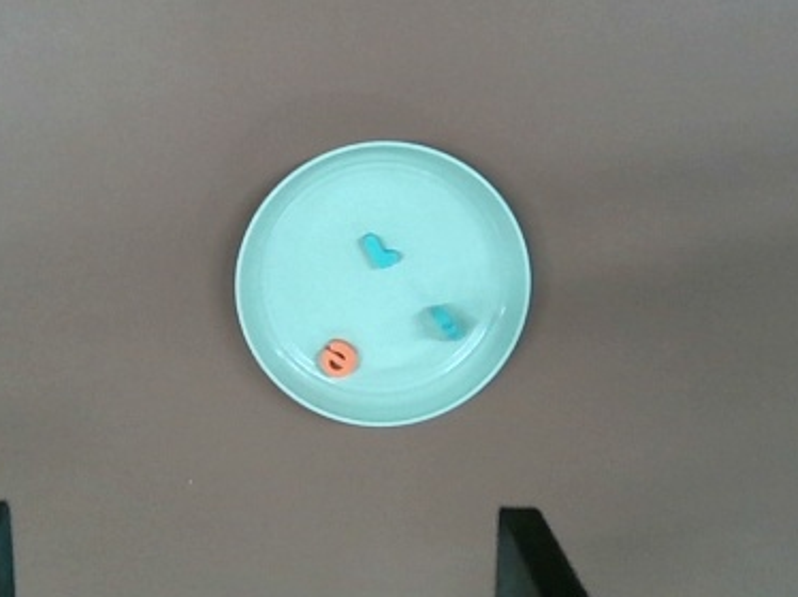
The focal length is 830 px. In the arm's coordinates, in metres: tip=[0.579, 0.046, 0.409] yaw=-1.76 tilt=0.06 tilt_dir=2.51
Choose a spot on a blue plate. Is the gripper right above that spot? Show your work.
Blue plate: pixel (385, 248)
Spot straight below the gripper: (309, 213)
Error right in the image ≈ 0.051 m
Error up in the image ≈ -0.026 m
Image right, in the arm's axes = (cos(yaw), sin(yaw)) = (cos(-1.76), sin(-1.76)) = (-0.188, -0.982)
Image up, in the arm's axes = (-sin(yaw), cos(yaw)) = (0.982, -0.188)
Move = error right × image right + error up × image up = 0.051 × (-0.188, -0.982) + (-0.026) × (0.982, -0.188) = (-0.035, -0.045) m
Target = tip + move = (0.579, 0.046) + (-0.035, -0.045) = (0.544, 0.001) m
Distance to move = √((-0.035)² + (-0.045)²) = 0.057 m
Lined up (within 0.02 m)? 0.057 ≥ 0.02, so no
